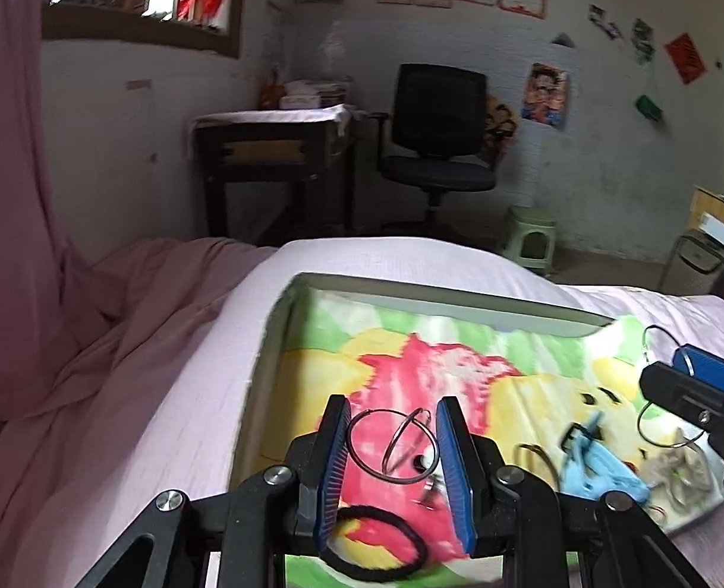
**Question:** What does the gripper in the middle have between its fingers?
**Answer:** It has thin metal rings between its fingers.

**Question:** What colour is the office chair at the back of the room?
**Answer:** The office chair is black.

**Question:** How far does the point located at [161, 434] sit from the green stool located at [530, 238]?
**Answer:** Estimated: 1.820 m.

**Question:** Need the closer of the green stool located at [530, 238] and the point located at [161, 434] to the camera.
**Answer:** The point located at [161, 434] is in front.

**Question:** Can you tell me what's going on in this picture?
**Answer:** A gripper is held over a shallow box lined with a colourful cloth and holding small items, set on a bed in a room with a desk and an office chair.

**Question:** the dark desk located at [274, 161] further from lens than the colourful cartoon cloth located at [399, 363]
True or false?
**Answer:** True.

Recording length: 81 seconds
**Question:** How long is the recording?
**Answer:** 81 seconds

